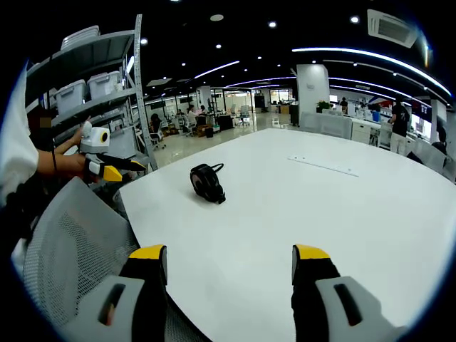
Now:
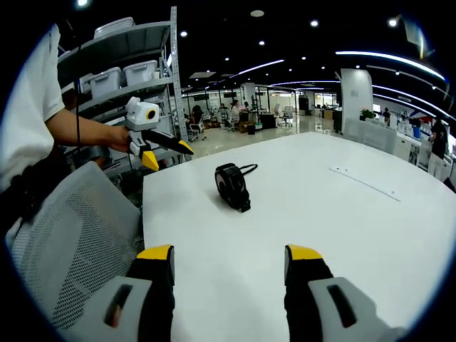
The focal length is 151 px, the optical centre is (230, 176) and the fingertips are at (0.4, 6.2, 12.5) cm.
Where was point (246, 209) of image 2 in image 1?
[222, 200]
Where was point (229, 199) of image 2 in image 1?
[207, 195]
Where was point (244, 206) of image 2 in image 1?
[220, 199]
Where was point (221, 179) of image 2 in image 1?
[198, 178]
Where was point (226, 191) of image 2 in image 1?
[203, 188]
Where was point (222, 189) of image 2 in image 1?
[199, 187]
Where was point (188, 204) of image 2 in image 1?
[169, 204]
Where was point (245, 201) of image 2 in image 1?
[220, 194]
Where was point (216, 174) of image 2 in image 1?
[191, 175]
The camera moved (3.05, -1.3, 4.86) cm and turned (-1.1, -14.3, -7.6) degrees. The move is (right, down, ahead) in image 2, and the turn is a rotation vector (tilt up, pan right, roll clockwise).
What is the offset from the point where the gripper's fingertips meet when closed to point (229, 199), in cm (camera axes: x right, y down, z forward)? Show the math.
Match in image 1: (207, 195)
Lens distortion: too large to triangulate
Depth by eye: about 31.9 cm
Right of the camera: about -0.1 cm
Down from the camera: about 5.0 cm
From the fingertips = (right, down, depth) - fingertips = (-0.1, 5.0, 31.9) - (0.4, 6.2, 12.5) = (-0.5, -1.2, 19.4) cm
Between the fingers? no
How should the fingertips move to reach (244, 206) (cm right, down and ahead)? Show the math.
Match in image 1: (220, 199)
Lens distortion: small
Corrected for the turn = (220, 199) rotated by (1.1, 14.3, 7.6) degrees = (255, 197)
Disparity in x = 255 - 244 = 11 px
Pixels from centre = 255 - 230 = 25 px
Depth = (focal length * move right - pixels from centre * move ahead) / disparity = (151 * 3.05 - 25 * 4.86) / 11 = (460.55 - 121.5) / 11 = 339.05 / 11 = 30.8 cm
Right of the camera: about 3.0 cm
Down from the camera: about 6.3 cm
From the fingertips = (right, down, depth) - fingertips = (3.0, 6.3, 30.8) - (0.4, 6.2, 12.5) = (2.6, 0.1, 18.3) cm
Between the fingers? no
